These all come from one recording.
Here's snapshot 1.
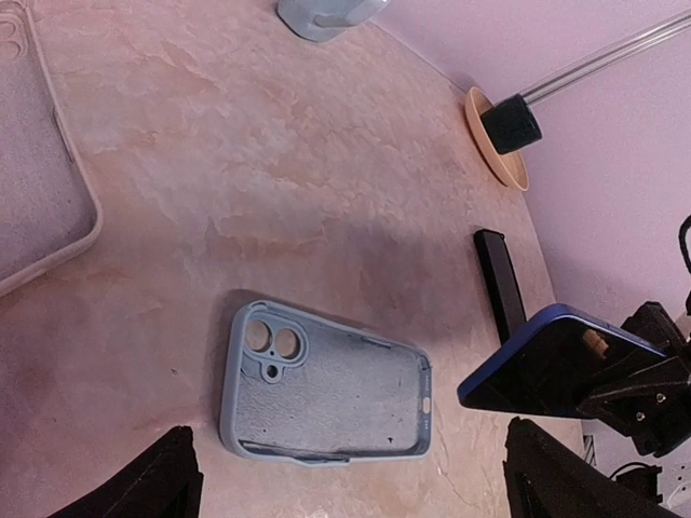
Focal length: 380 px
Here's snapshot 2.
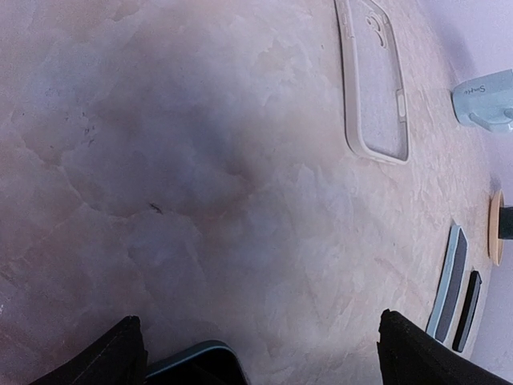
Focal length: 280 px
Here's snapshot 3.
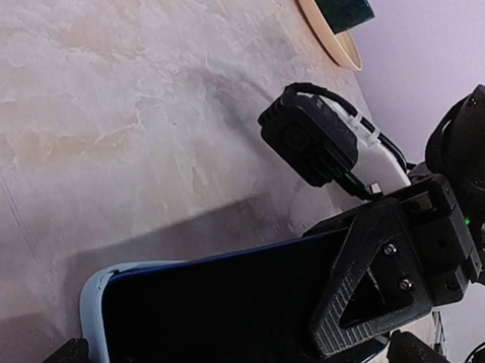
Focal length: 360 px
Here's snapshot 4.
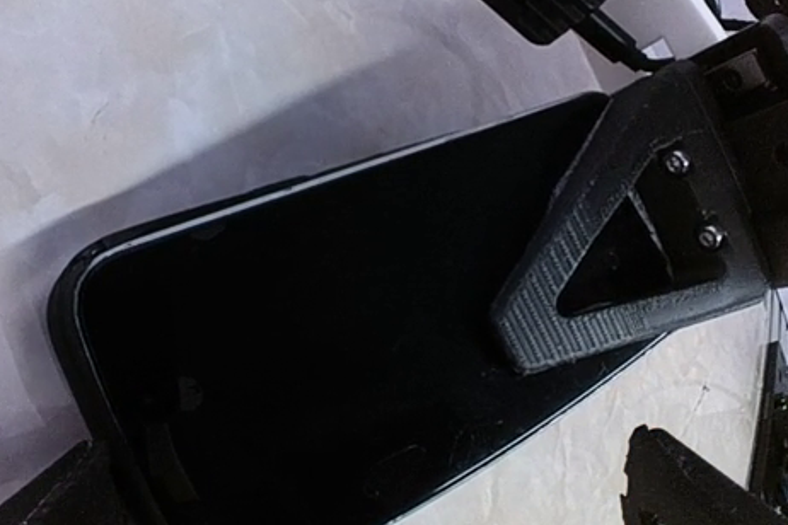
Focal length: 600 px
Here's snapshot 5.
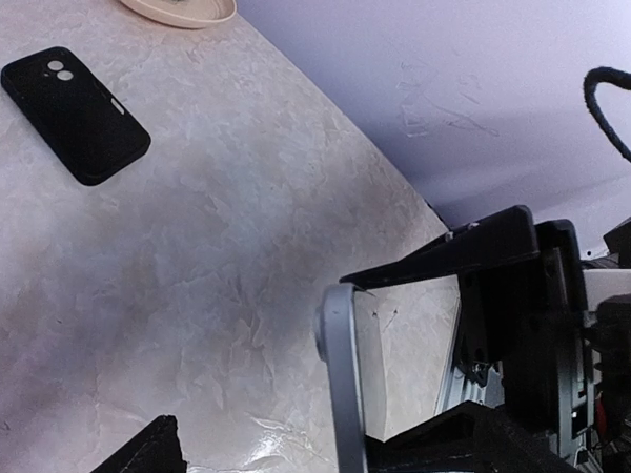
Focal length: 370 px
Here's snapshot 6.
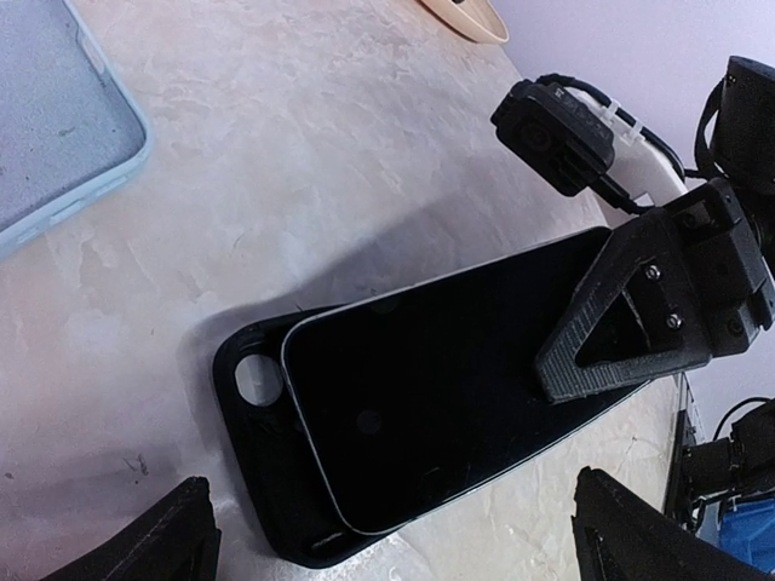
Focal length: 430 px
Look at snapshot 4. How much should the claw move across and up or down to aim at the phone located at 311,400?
0.011 metres to the left / 0.005 metres up
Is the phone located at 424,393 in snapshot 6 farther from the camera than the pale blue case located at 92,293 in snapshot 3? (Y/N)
Y
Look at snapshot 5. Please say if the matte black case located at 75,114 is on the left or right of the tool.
left
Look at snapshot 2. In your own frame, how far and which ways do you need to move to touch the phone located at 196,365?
0.027 metres to the left / 0.024 metres down / 0.002 metres back
